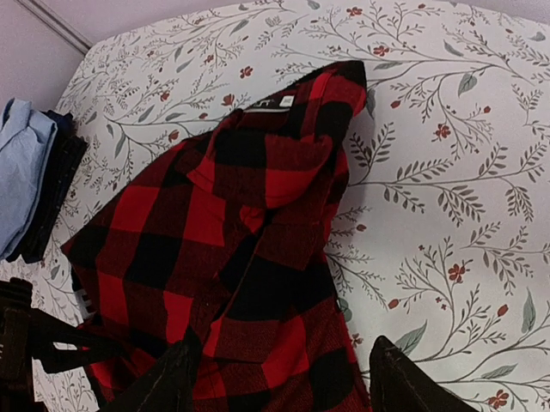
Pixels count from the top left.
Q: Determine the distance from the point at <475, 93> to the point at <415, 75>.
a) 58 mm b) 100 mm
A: a
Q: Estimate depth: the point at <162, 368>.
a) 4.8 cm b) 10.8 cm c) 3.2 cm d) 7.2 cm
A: d
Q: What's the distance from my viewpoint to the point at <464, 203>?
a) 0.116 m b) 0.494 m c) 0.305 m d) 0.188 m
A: d
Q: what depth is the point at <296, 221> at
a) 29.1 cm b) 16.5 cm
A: b
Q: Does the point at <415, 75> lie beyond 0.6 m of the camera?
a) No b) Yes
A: a
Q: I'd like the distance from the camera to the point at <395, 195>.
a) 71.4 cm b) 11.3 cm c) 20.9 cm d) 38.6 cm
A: c
